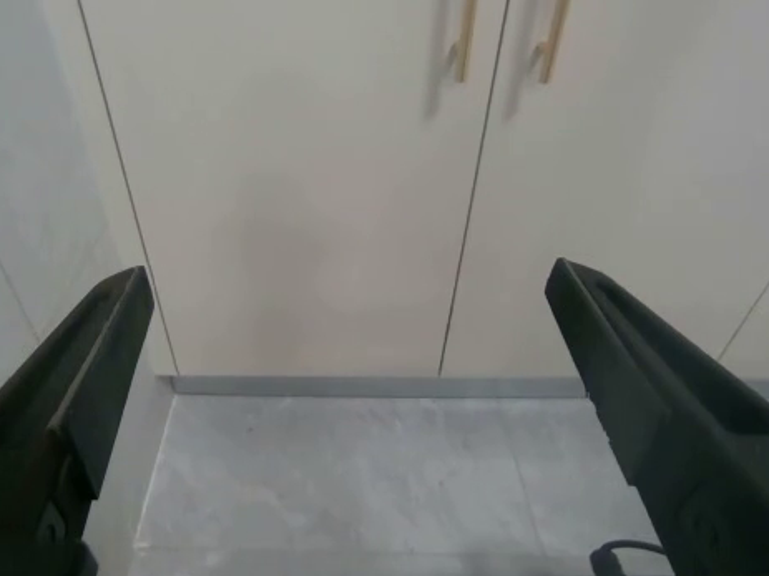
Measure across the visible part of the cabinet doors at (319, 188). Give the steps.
Actual size ≈ 38.0 cm
Edges: (132, 188), (470, 188)
Apparent size = 470 − 132 = 338 px
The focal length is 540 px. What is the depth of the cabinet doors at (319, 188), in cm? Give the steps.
Distance from the camera = focal length × actual size ÷ apparent size = 540 × 38.0 ÷ 338 = 60.7 cm
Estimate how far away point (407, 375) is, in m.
0.802
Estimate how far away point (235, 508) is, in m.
0.755
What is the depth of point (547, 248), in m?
0.656
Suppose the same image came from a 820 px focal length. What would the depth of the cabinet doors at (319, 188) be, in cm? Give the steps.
Distance from the camera = focal length × actual size ÷ apparent size = 820 × 38.0 ÷ 338 = 92.2 cm
